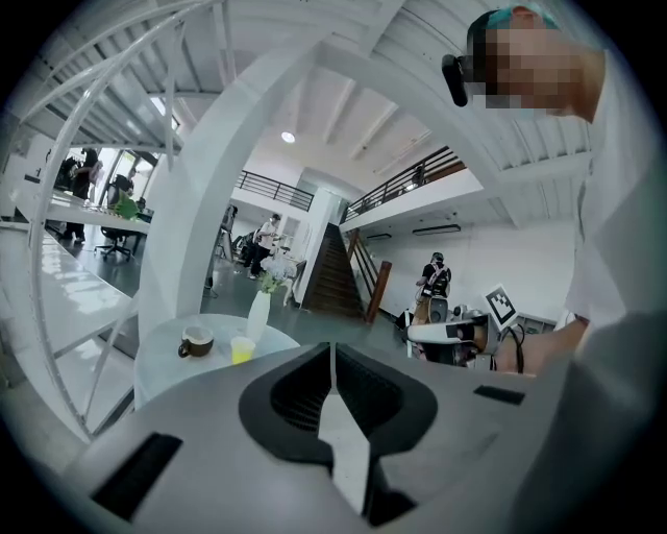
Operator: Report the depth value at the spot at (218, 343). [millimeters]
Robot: 460 mm.
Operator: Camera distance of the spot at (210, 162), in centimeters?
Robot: 45.0 cm.
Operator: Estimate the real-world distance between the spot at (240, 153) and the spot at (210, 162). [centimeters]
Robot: 18.8 cm.
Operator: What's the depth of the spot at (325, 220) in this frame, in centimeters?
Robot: 254.6 cm.
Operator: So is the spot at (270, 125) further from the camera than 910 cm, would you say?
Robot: No.
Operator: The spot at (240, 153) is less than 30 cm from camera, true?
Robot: No.
